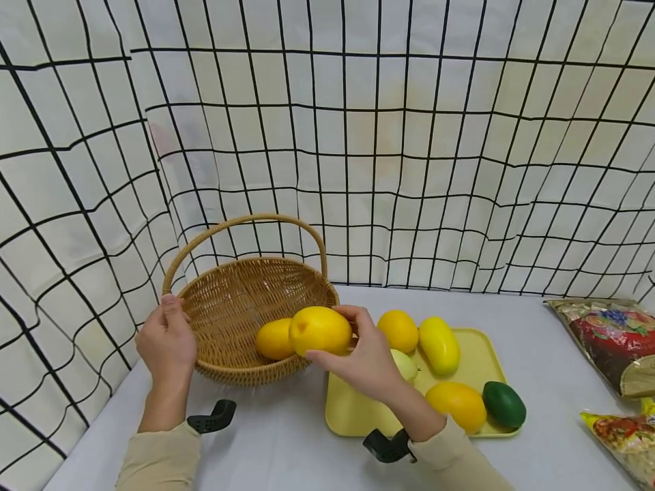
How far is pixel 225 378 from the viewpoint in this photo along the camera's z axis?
478mm

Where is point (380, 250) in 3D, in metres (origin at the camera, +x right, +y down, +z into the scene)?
(0.116, 0.011, 0.717)

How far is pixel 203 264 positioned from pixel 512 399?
0.663m

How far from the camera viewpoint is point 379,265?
74.3 centimetres

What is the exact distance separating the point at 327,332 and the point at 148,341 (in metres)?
0.229

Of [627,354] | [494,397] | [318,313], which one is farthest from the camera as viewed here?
[627,354]

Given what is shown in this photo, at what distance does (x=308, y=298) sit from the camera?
0.677m

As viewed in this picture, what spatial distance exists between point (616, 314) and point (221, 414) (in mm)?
742

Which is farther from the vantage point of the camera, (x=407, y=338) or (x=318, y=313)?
(x=407, y=338)

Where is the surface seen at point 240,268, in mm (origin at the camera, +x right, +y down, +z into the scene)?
(-167, 49, 673)

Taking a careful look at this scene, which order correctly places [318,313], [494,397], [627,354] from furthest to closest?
[627,354] > [494,397] > [318,313]

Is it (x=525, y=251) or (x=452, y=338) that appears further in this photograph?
(x=525, y=251)

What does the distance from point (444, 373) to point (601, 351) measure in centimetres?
30.9

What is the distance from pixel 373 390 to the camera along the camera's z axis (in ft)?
1.226

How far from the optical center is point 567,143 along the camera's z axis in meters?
0.526

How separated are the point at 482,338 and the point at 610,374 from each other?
219 millimetres

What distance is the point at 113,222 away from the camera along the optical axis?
1.635 ft

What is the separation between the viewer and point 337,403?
0.519 m

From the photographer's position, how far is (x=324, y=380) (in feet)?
1.832

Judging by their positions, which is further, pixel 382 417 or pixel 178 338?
pixel 382 417

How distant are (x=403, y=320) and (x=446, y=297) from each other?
0.207 metres

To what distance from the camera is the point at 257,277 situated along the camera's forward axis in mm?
690

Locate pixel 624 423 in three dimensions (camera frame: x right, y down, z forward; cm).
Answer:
(43.2, 28.9, 43.2)
